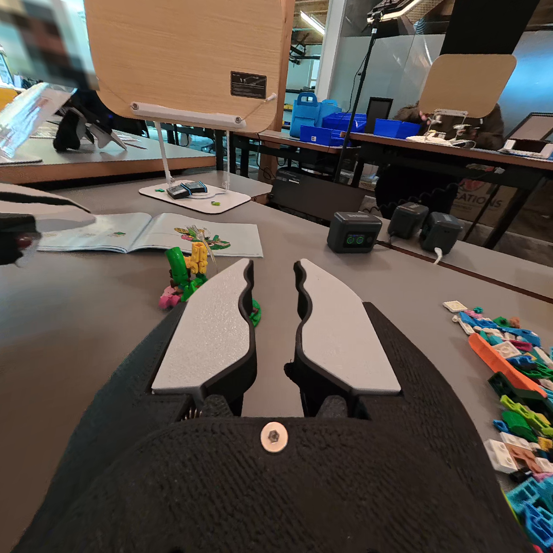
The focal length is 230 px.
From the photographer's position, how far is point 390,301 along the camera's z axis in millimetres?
304

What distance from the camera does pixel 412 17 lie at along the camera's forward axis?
44.41 inches

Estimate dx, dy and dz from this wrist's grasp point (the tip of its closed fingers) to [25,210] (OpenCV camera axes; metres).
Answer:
(-0.201, -0.045, 0.041)

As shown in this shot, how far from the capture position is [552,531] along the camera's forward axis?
12.7 cm

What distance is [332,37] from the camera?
304.3 cm

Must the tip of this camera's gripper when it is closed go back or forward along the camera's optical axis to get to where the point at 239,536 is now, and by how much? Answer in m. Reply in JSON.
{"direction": "back", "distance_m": 0.107}

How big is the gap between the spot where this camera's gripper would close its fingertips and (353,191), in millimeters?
496

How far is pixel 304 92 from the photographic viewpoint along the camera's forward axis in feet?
5.988

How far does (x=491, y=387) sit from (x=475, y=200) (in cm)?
381.2

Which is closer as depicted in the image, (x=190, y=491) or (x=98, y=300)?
(x=190, y=491)

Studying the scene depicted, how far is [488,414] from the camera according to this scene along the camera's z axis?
19.2 centimetres

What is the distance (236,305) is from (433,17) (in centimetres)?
423.5

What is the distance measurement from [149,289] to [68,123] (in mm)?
628

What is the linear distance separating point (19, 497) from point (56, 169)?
585 mm

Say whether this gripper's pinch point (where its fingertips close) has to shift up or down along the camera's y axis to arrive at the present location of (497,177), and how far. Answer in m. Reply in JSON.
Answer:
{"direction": "up", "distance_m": 0.515}

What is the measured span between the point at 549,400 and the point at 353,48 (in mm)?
4286

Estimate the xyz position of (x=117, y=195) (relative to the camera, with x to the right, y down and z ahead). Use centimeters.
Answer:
(-34.7, -17.8, 50.7)

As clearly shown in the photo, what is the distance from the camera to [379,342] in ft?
0.252

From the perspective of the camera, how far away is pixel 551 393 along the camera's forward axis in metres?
0.203

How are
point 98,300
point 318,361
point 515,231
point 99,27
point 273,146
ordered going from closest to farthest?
point 318,361 < point 98,300 < point 99,27 < point 273,146 < point 515,231

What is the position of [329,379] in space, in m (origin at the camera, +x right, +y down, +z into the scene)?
(0.015, 0.029, 0.066)

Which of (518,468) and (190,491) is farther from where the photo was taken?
(518,468)

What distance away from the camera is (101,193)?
506 millimetres

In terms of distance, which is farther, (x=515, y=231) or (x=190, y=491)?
(x=515, y=231)

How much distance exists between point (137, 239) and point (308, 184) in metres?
0.436

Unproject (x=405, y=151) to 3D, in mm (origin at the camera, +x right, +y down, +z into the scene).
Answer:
(809, -782, 1456)

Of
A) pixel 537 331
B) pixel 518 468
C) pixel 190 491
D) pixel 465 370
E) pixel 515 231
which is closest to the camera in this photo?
pixel 190 491
